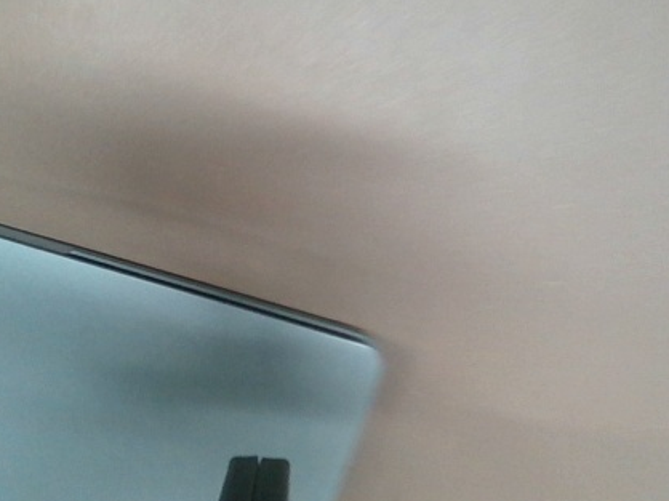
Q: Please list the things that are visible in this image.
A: A flat, silvery-blue object with a dark edge and a rounded corner, a plain surface, and the tips of a gripper are visible.
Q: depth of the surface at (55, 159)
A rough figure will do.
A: about 23 cm
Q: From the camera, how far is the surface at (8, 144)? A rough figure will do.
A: about 23 cm
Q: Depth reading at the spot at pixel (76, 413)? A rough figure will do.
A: about 24 cm
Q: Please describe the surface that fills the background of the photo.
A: It is a plain, smooth, light beige or pinkish surface with soft shadows across it.
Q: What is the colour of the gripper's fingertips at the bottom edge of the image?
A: The gripper's fingertips are black or very dark grey.
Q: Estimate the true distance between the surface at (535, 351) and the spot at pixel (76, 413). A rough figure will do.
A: about 19 cm
